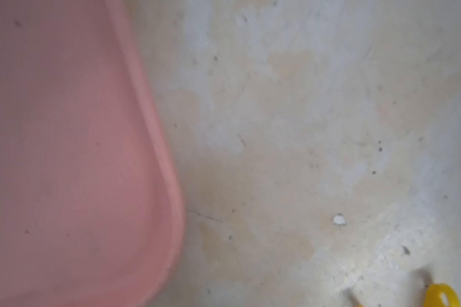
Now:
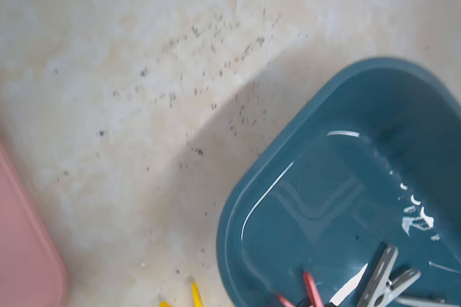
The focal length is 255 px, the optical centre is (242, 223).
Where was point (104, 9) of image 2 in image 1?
out of view
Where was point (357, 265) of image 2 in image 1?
out of view
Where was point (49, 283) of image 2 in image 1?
[141, 217]
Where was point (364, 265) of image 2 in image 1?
out of view
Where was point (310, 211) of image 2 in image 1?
out of view
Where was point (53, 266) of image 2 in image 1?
[152, 182]
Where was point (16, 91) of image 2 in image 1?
out of view
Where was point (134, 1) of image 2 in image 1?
out of view
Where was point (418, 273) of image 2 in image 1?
out of view
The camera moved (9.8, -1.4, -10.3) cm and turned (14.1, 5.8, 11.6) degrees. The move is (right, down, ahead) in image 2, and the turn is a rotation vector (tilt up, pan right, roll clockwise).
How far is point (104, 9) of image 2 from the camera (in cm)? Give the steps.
In image 1: out of view, so can't triangulate
Depth by eye ≈ 17.9 cm
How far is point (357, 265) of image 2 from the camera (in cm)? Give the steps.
In image 1: out of view, so can't triangulate
Depth by eye ≈ 20.6 cm
